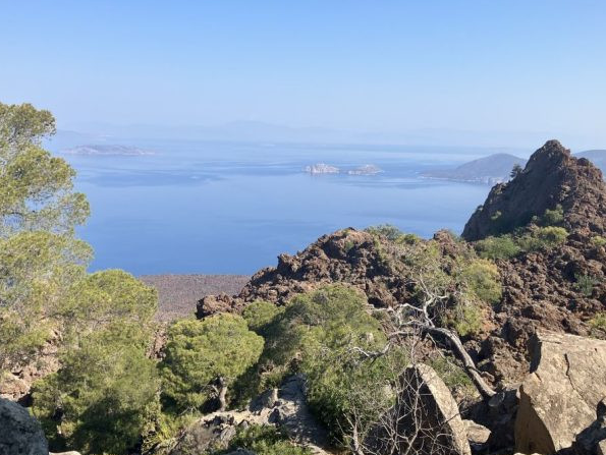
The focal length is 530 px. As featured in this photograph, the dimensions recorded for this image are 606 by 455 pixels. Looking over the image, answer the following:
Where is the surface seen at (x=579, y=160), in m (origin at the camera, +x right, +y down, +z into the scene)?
(23.02, -5.58, 45.77)

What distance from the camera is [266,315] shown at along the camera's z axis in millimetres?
20997

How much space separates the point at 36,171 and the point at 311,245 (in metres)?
20.9

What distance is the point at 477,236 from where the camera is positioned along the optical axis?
162ft

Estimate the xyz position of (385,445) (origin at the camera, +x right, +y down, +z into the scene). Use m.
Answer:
(1.20, 3.18, 7.80)

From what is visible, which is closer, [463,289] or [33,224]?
[33,224]

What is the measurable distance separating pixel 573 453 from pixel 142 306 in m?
15.4

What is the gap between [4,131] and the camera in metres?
17.4

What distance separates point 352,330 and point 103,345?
24.7ft

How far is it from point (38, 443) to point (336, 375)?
25.1 ft

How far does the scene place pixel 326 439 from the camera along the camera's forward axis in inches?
421

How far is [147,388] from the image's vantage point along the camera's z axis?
49.2 feet

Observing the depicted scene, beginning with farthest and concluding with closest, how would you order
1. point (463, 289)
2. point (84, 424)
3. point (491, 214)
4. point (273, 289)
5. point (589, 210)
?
point (491, 214) > point (589, 210) > point (273, 289) > point (463, 289) > point (84, 424)

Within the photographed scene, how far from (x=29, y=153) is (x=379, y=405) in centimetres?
1376

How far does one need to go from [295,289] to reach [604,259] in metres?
16.5

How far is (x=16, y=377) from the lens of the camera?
18311mm

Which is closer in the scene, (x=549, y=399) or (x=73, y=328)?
(x=549, y=399)

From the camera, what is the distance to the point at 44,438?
491 centimetres

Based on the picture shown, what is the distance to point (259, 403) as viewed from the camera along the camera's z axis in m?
13.7

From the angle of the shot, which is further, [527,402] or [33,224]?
[33,224]

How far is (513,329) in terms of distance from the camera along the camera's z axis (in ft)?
61.4

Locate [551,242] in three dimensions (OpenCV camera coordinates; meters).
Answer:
(16.28, 1.03, 35.79)

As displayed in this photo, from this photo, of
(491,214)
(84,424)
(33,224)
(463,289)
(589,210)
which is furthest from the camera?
(491,214)
